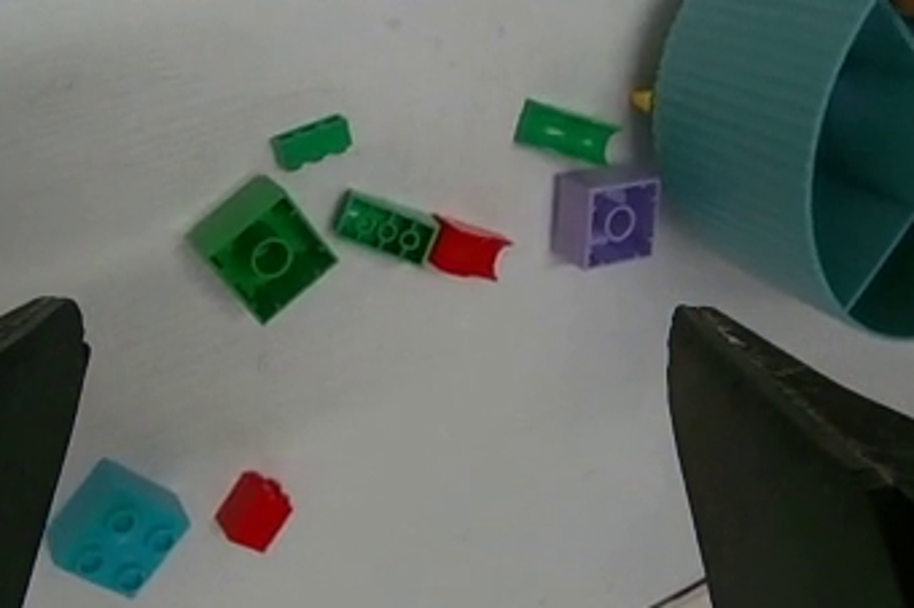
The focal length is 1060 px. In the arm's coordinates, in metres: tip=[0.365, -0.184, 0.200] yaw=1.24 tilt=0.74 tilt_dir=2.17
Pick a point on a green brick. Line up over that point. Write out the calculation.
Green brick: pixel (256, 240)
Going straight down, the gripper lands at: (83, 92)
Error right in the image ≈ 0.044 m
Error up in the image ≈ -0.047 m
Image right, in the arm's axes = (cos(yaw), sin(yaw)) = (cos(1.24), sin(1.24)) = (0.325, 0.946)
Image up, in the arm's axes = (-sin(yaw), cos(yaw)) = (-0.946, 0.325)
Move = error right * image right + error up * image up = 0.044 * (0.325, 0.946) + (-0.047) * (-0.946, 0.325) = (0.059, 0.026) m
New position = tip + move = (0.365, -0.184) + (0.059, 0.026) = (0.424, -0.158) m
Distance to move = sqrt(0.059^2 + 0.026^2) = 0.064 m
Lined up before moving (within 0.02 m)? 0.064 >= 0.02, so no
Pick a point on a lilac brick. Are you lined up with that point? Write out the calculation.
Lilac brick: pixel (603, 205)
Going straight down, the gripper lands at: (83, 92)
Error right in the image ≈ 0.178 m
Error up in the image ≈ -0.056 m
Image right, in the arm's axes = (cos(yaw), sin(yaw)) = (cos(1.24), sin(1.24)) = (0.325, 0.946)
Image up, in the arm's axes = (-sin(yaw), cos(yaw)) = (-0.946, 0.325)
Move = error right * image right + error up * image up = 0.178 * (0.325, 0.946) + (-0.056) * (-0.946, 0.325) = (0.111, 0.150) m
New position = tip + move = (0.365, -0.184) + (0.111, 0.150) = (0.476, -0.034) m
Distance to move = sqrt(0.111^2 + 0.150^2) = 0.187 m
Lined up (within 0.02 m)? 0.187 >= 0.02, so no
